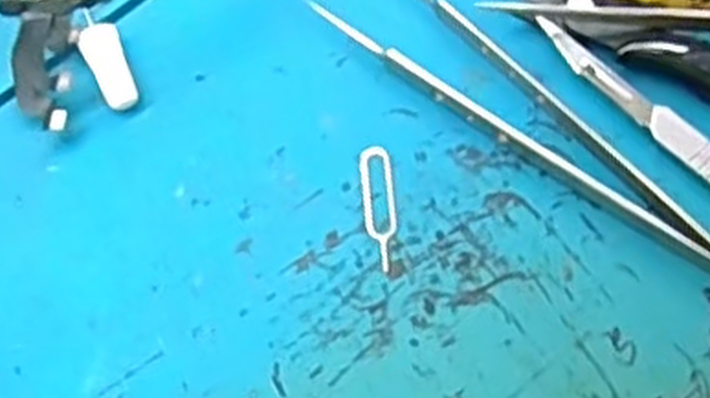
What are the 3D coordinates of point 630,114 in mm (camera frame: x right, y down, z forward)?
(71, -22, 272)

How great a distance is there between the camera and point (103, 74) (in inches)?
11.12

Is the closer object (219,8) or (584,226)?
(584,226)

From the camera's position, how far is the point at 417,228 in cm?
26.9

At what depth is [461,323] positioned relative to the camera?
0.855ft

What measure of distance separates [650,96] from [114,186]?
14.2cm

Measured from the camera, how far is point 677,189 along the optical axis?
0.267 metres

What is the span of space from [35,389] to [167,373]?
32mm

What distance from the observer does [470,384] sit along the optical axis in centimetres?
25.5

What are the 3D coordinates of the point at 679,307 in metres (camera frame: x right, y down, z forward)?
(0.079, 0.026, 0.258)

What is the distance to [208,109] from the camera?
28.5cm

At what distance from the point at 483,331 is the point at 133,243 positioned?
91 mm

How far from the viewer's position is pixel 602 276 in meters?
0.262

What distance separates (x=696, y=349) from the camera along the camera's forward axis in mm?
255

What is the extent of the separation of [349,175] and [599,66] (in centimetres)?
7.1

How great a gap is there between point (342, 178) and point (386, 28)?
4.6cm

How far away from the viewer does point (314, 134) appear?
280 millimetres

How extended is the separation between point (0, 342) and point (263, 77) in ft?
0.311

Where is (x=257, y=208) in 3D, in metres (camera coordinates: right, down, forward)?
(-0.025, 0.002, 0.274)
